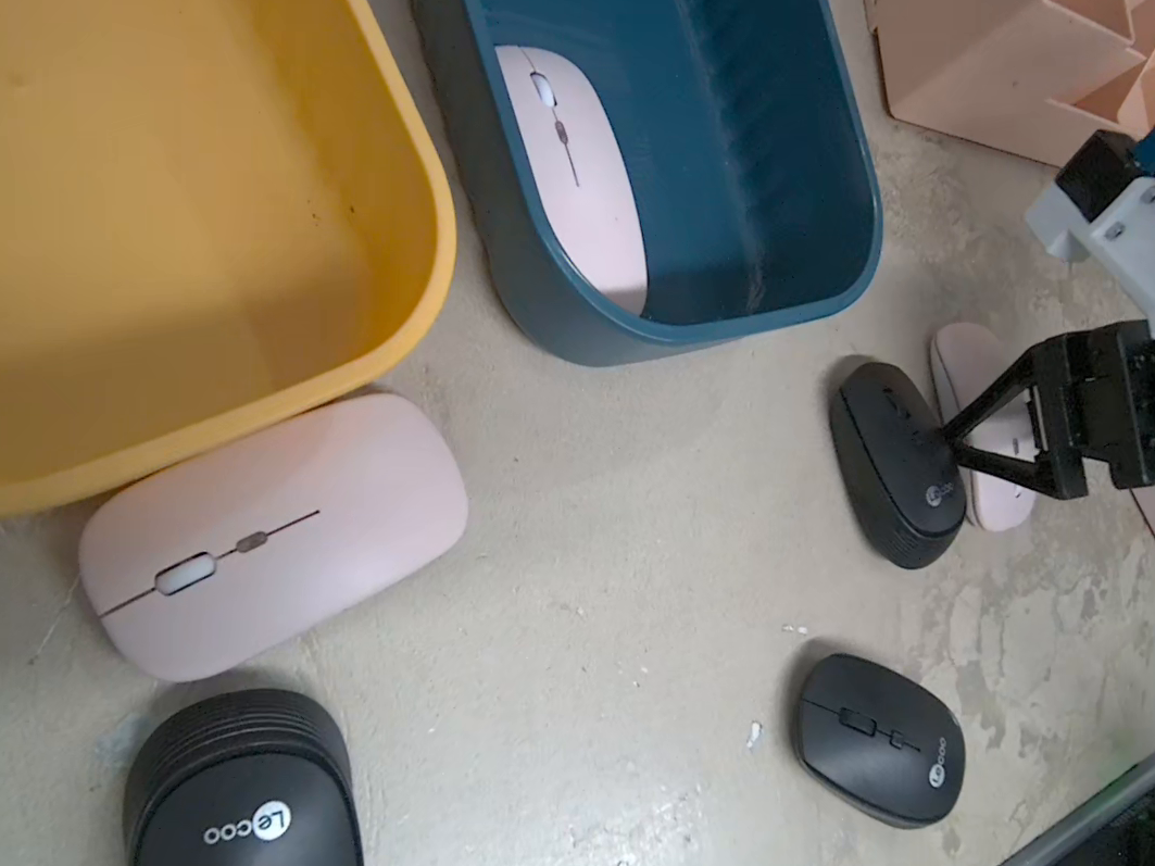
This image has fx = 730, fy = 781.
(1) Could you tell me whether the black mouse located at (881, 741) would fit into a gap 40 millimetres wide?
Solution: no
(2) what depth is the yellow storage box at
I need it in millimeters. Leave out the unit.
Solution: 214
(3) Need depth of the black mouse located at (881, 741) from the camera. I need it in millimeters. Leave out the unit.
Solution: 317
